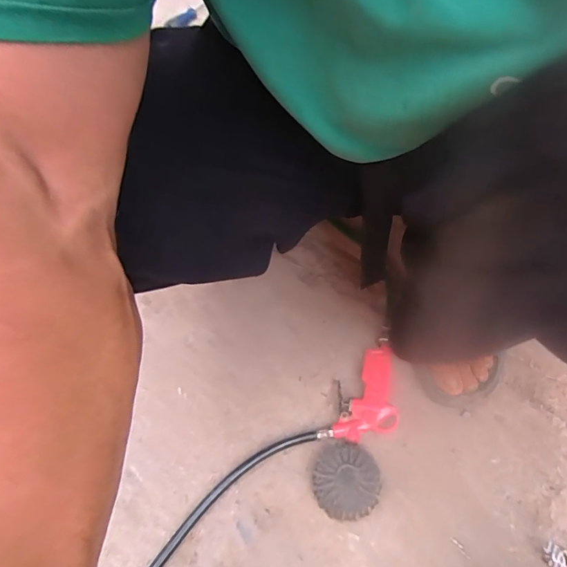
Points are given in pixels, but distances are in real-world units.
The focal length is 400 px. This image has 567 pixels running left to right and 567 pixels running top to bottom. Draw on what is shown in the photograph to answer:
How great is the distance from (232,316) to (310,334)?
118 millimetres

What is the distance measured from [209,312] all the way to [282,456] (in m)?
0.224

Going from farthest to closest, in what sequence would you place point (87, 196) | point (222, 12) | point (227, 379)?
point (227, 379), point (222, 12), point (87, 196)

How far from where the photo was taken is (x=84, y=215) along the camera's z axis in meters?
0.183

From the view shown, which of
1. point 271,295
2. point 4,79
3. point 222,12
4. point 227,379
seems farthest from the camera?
point 271,295

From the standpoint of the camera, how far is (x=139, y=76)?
19.5cm

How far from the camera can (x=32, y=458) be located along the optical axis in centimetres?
13.3

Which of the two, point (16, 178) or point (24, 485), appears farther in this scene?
point (16, 178)

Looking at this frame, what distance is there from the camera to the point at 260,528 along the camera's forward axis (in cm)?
44.8

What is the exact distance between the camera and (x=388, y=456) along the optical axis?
1.536ft

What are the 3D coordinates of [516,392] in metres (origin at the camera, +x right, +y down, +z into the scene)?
(0.303, 0.140, 0.494)

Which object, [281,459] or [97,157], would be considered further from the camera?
[281,459]

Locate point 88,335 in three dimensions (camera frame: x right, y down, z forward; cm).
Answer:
(-6.9, 1.8, 16.0)

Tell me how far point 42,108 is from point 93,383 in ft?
0.350

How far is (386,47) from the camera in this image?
19.8cm

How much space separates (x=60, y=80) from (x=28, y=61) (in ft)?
0.035

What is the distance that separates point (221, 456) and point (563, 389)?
429 mm

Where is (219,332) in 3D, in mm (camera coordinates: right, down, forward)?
(-84, 67, 589)

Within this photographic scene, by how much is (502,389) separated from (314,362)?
246 mm

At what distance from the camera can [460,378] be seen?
0.478 metres

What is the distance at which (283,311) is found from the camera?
0.613m

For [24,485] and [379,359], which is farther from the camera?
[379,359]

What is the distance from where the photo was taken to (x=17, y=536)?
0.123 m
